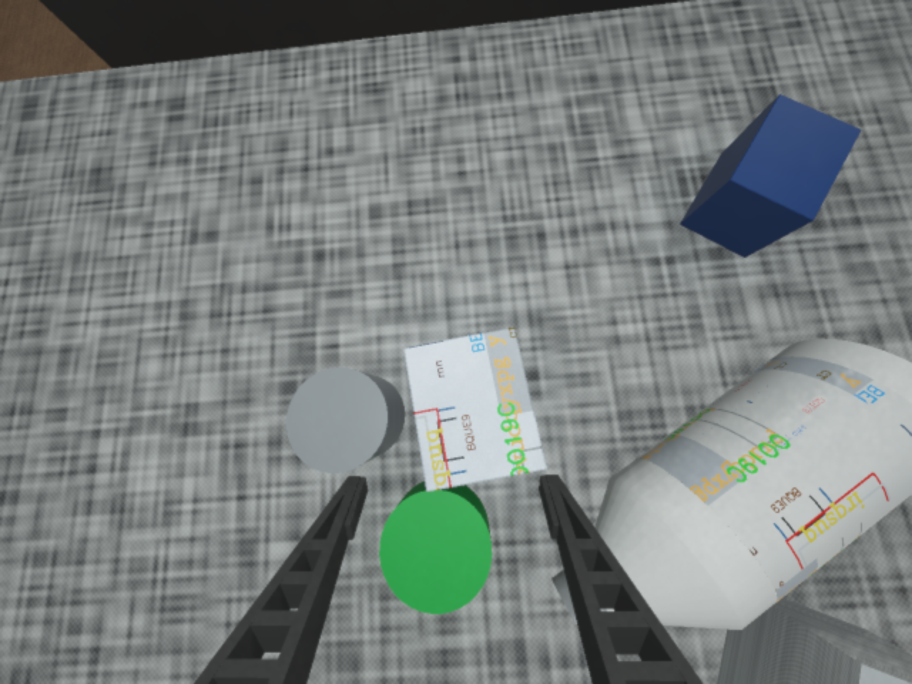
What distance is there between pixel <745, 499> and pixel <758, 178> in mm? About 155 millimeters
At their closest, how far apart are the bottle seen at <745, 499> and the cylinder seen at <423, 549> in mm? About 28 millimeters
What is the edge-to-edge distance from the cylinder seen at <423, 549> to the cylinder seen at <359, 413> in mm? About 25 millimeters
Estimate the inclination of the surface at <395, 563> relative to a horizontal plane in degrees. About 0°
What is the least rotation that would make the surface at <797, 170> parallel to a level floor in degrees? About 0°
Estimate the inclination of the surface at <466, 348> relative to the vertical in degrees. About 90°
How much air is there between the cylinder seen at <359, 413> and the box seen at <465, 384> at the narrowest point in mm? About 11 millimeters
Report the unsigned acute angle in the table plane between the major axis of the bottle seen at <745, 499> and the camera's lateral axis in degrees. About 34°
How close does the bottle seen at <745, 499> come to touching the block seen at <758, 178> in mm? About 58 millimeters
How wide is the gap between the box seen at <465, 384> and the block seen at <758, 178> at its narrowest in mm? About 132 millimeters
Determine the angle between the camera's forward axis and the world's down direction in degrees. About 11°
